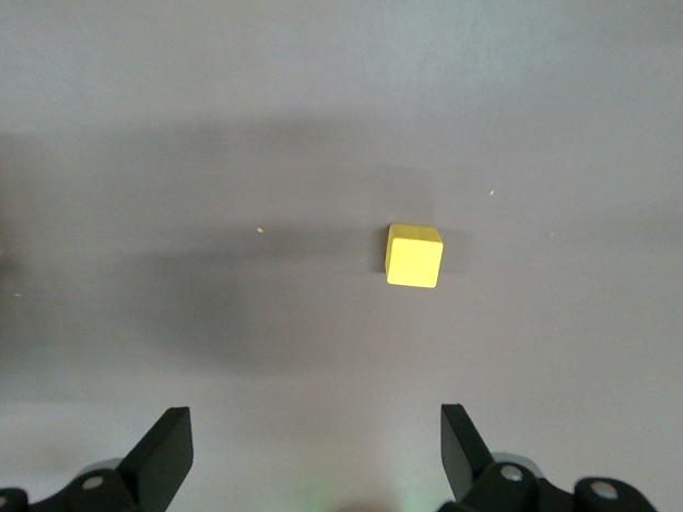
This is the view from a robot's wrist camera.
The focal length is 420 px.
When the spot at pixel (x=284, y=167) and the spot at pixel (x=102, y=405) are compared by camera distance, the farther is the spot at pixel (x=102, y=405).
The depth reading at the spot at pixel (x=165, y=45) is 15.8 inches.
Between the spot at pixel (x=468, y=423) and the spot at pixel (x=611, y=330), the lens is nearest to the spot at pixel (x=468, y=423).
